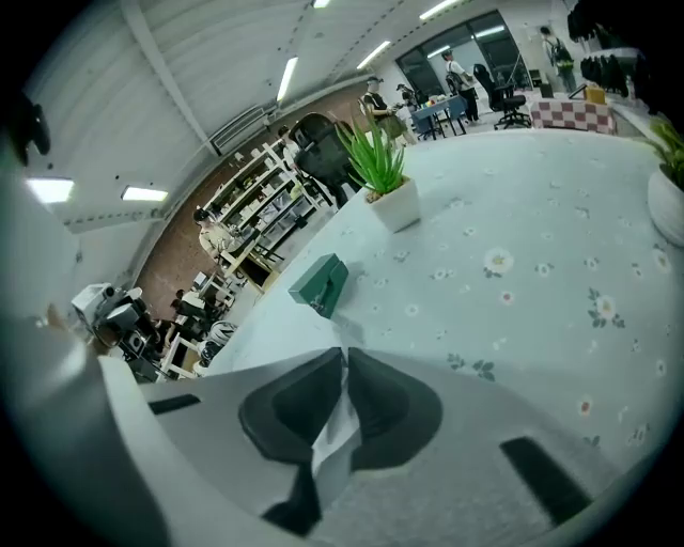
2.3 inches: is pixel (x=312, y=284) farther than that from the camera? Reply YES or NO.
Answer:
YES
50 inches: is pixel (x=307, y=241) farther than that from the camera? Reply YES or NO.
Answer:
YES
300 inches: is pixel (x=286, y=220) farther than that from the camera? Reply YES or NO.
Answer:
NO
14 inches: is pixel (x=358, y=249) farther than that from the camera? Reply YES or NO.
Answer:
NO
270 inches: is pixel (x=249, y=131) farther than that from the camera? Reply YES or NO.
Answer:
NO
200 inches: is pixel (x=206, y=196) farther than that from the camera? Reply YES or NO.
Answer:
NO
